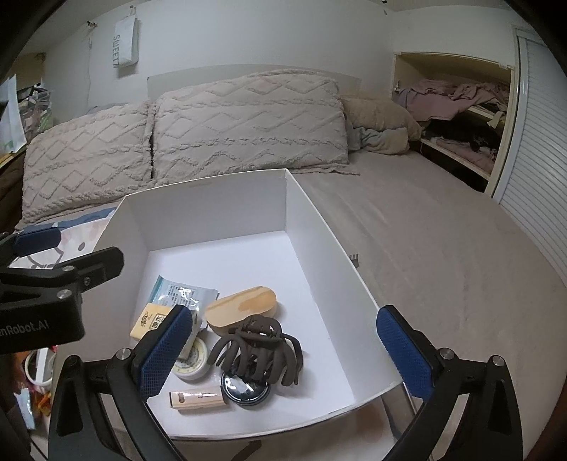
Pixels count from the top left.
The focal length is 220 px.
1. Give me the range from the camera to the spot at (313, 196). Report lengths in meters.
0.529
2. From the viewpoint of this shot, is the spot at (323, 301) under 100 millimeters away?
No.
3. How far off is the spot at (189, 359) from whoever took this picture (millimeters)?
191
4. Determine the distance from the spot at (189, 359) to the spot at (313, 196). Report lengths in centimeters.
44.7
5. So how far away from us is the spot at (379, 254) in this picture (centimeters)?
36.7
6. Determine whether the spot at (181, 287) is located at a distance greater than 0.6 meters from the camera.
No.
